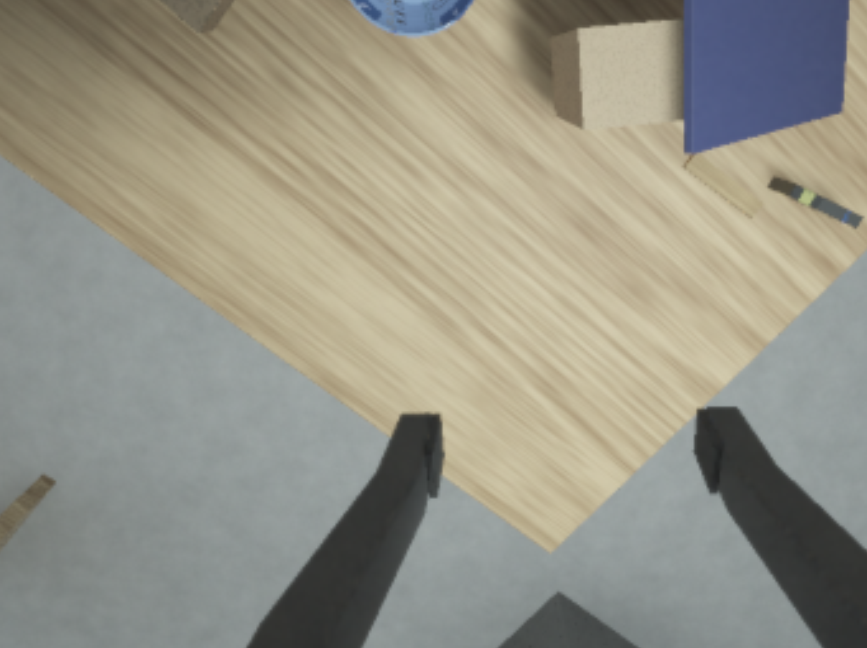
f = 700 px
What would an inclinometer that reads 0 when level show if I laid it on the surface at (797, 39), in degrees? 41°.
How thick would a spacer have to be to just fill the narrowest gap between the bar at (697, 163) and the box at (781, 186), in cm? 1.1cm.
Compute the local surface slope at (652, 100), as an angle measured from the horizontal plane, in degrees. 0°.
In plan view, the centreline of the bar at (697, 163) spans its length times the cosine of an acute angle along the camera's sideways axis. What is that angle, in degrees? 33°.
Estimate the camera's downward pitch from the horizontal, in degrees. 69°.
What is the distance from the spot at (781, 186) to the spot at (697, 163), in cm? 6.0cm.
